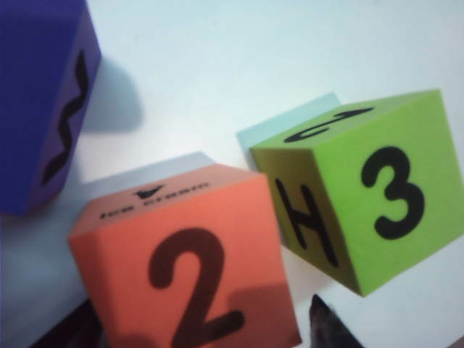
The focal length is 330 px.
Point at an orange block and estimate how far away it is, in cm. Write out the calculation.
Location: (185, 269)
Endpoints: (87, 289), (280, 250)
Span in the image = √((280 - 87)² + (289 - 250)²) = 197 px
True span ≈ 4.8 cm
Depth = focal length × true span / span in the image = 330 × 4.8 / 197 = 8.0 cm
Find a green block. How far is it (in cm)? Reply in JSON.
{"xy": [362, 204], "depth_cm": 9.7}
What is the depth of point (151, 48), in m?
0.12
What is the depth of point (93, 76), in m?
0.11
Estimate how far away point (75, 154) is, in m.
0.12
